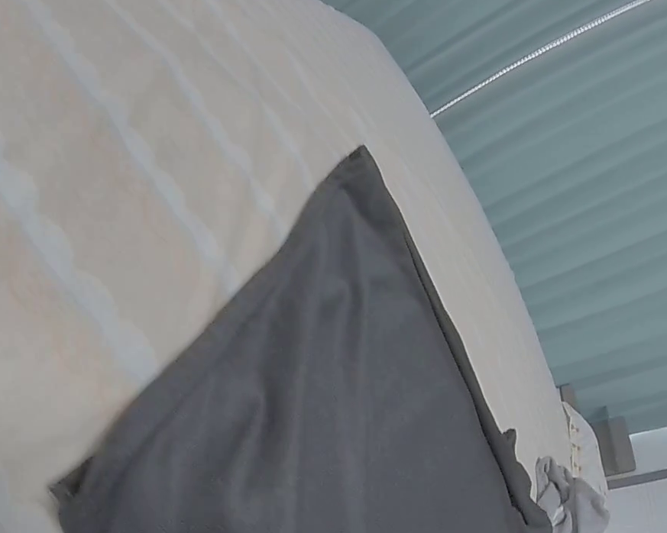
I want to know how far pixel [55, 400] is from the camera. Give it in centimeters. Close to 11.1 centimeters.
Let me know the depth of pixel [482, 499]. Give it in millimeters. 386 millimeters.
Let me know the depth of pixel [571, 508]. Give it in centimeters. 62.1 centimeters, roughly.
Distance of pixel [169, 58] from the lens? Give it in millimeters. Its depth is about 265 millimeters.
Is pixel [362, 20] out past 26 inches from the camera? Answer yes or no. yes
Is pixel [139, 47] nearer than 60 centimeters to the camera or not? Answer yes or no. yes
